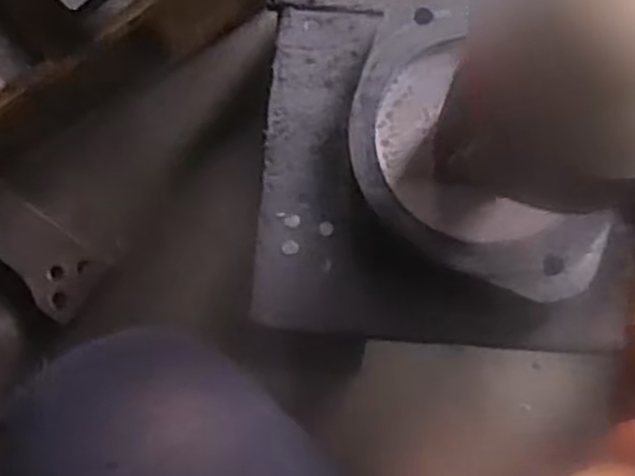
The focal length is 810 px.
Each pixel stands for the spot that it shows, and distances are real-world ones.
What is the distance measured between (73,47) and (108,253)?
17.4cm

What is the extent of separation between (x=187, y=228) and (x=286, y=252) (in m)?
0.316

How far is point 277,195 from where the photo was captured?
0.417 m

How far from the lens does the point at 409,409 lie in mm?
663

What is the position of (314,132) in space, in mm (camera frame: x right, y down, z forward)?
(-1, -56, 422)

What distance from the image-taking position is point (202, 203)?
718mm

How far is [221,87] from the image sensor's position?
73.3 cm

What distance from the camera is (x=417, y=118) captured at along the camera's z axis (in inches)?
15.98

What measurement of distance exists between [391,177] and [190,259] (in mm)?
342

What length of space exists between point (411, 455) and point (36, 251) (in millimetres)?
355

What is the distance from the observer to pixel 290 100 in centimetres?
42.5

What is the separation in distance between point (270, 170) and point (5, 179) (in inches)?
14.47

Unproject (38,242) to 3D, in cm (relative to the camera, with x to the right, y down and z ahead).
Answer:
(-23.7, 0.3, 69.4)

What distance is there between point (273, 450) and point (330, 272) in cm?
15.3

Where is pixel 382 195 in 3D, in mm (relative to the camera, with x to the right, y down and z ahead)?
(32, -21, 391)

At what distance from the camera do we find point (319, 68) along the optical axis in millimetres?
429

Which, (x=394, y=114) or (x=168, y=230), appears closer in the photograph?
(x=394, y=114)

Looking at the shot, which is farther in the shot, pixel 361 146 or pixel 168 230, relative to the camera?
pixel 168 230

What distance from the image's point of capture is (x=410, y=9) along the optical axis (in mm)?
414

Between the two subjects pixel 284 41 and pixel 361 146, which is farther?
pixel 284 41

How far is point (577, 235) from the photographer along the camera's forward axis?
1.277 feet

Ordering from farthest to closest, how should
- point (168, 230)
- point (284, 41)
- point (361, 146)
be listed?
point (168, 230)
point (284, 41)
point (361, 146)

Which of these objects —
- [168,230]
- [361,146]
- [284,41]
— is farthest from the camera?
[168,230]
